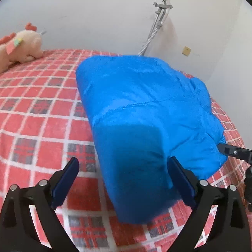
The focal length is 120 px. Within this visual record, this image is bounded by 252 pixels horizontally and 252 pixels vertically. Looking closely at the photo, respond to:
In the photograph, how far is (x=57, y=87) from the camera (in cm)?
23.9

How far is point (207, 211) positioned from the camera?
4.0 cm

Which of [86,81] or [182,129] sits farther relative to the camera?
[86,81]

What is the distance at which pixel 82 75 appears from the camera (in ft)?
0.596

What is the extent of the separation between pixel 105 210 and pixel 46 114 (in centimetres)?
18.3

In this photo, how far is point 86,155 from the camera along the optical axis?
0.514 feet

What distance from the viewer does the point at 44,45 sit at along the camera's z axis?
2.136 ft

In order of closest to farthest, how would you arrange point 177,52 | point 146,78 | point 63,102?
point 146,78
point 63,102
point 177,52

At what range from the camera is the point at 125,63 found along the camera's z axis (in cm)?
18.4

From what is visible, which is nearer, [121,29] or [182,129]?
[182,129]

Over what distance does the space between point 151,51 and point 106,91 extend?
103.5 cm

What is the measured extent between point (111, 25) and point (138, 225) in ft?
3.518

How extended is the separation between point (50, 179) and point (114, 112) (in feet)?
0.277

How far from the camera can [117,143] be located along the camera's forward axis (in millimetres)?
103

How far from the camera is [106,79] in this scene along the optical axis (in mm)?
152

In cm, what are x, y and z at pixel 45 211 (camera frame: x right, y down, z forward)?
(-4.4, 4.6, 4.0)

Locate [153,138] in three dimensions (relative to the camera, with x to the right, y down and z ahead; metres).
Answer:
(0.026, 0.011, 0.109)
